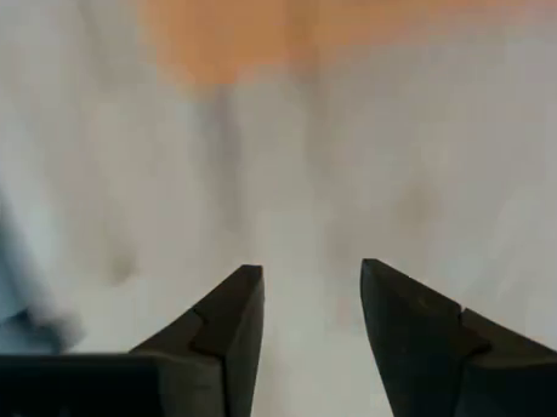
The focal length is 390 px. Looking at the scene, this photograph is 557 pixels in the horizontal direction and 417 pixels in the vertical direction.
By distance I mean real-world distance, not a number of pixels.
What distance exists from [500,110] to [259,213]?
0.141 metres

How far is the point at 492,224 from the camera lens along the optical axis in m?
0.219

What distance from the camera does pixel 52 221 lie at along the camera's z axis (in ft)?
0.879

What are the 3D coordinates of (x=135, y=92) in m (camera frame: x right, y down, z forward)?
(-0.082, -0.066, 0.224)

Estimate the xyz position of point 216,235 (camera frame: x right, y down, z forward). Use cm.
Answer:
(-3.9, 1.7, 25.1)

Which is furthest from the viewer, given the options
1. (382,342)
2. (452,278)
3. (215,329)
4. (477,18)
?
(452,278)

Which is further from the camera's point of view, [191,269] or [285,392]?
[285,392]

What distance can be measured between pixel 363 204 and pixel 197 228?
0.105 m

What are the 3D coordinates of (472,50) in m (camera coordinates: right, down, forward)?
(0.093, -0.076, 0.188)

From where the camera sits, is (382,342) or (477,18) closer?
(382,342)

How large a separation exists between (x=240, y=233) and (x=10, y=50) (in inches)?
6.81

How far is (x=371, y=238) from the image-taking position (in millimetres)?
234

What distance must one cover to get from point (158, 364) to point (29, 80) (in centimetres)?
25.7

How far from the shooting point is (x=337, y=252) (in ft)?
0.793

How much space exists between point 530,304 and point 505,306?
14 mm

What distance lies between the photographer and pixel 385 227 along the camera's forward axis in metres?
0.230

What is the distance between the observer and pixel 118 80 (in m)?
0.223

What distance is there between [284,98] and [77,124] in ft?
0.422

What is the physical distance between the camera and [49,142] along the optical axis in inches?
9.64

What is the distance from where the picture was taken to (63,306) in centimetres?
29.7

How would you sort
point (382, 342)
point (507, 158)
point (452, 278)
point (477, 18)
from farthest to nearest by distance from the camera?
point (452, 278), point (507, 158), point (477, 18), point (382, 342)

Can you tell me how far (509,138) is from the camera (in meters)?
0.201
